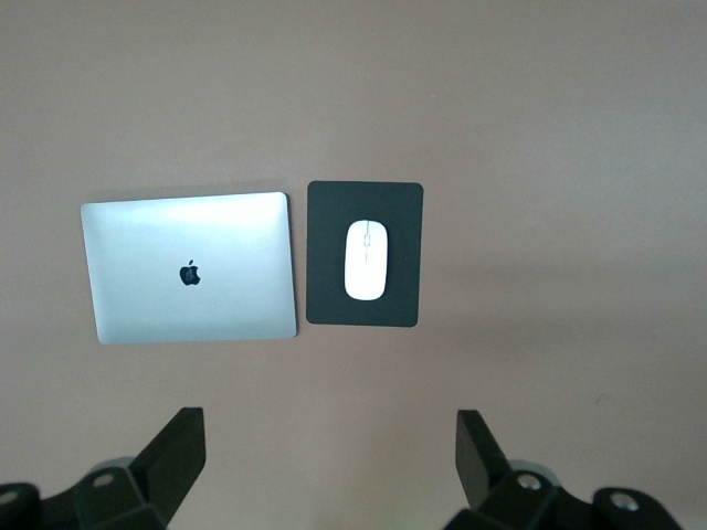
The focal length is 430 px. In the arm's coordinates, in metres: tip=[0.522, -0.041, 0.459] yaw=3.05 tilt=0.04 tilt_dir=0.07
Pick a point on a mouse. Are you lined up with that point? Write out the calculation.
Mouse: at (367, 236)
Where the gripper would land: (361, 284)
Offset right in the image ≈ 0.010 m
Offset up in the image ≈ 0.066 m
Image right, in the arm's axes = (cos(yaw), sin(yaw)) = (cos(3.05), sin(3.05)) = (-0.996, 0.091)
Image up, in the arm's axes = (-sin(yaw), cos(yaw)) = (-0.091, -0.996)
Move = offset right × image right + offset up × image up = 0.010 × (-0.996, 0.091) + 0.066 × (-0.091, -0.996) = (-0.016, -0.065) m
New position = tip + move = (0.522, -0.041) + (-0.016, -0.065) = (0.506, -0.106) m
Length of the move = √((-0.016)² + (-0.065)²) = 0.067 m
Lined up (within 0.02 m)? 0.067 ≥ 0.02, so no
